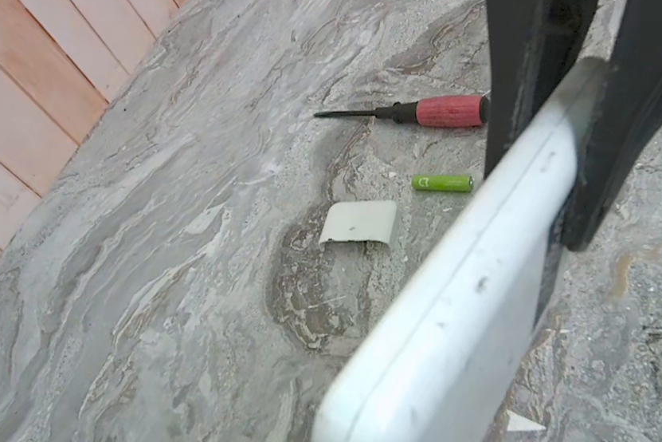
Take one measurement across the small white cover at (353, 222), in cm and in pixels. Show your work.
Real size ≈ 5.1 cm
Edges: (324, 222), (393, 222)
Apparent size = 393 - 324 = 69 px
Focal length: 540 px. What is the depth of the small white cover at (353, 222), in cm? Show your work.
Distance from the camera = focal length * real size / apparent size = 540 * 5.1 / 69 = 39.9 cm
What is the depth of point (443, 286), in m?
0.09
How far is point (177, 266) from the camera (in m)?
0.42
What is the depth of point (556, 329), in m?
0.30
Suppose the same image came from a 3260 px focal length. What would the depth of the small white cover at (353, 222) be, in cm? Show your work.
Distance from the camera = focal length * real size / apparent size = 3260 * 5.1 / 69 = 241.0 cm
